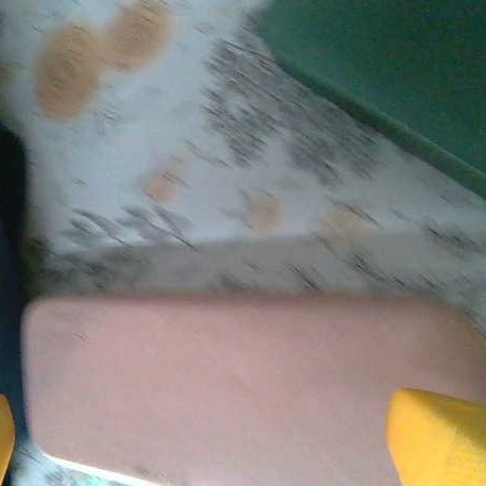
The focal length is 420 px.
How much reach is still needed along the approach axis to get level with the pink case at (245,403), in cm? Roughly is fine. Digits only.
3
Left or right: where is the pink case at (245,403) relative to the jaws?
right
